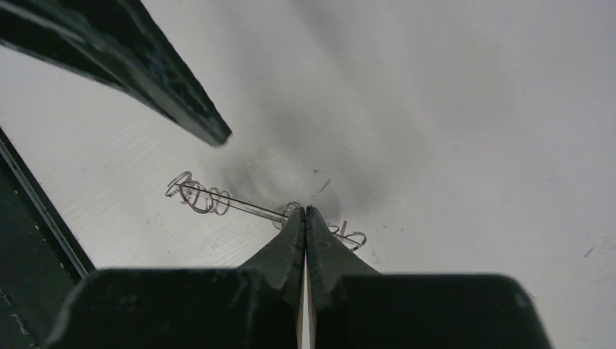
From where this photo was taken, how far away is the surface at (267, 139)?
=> 301 millimeters
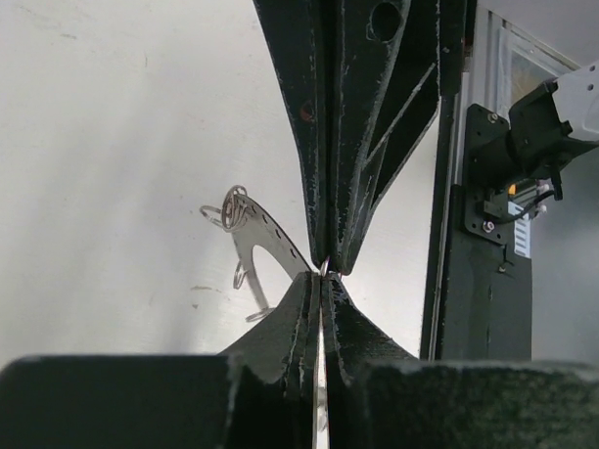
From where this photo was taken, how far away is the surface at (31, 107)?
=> 379 millimeters
